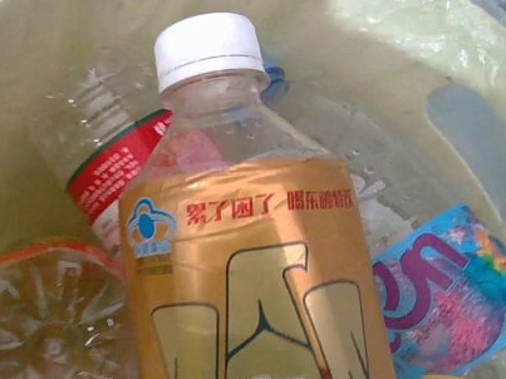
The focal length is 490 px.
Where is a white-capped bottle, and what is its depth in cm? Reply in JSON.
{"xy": [247, 293], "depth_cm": 10.7}
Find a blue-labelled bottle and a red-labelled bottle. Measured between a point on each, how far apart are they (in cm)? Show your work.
Blue-labelled bottle: at (453, 286), depth ~ 17.0 cm
Red-labelled bottle: at (117, 167), depth ~ 17.2 cm
Gap in the image plane ~ 12.5 cm
Depth gap = 17.2 - 17.0 = 0.2 cm
Total distance = sqrt(gap in the image plane**2 + depth gap**2) = sqrt(12.5**2 + 0.2**2) = 12.5 cm
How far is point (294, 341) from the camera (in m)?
0.105
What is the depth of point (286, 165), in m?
0.113
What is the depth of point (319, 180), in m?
0.114
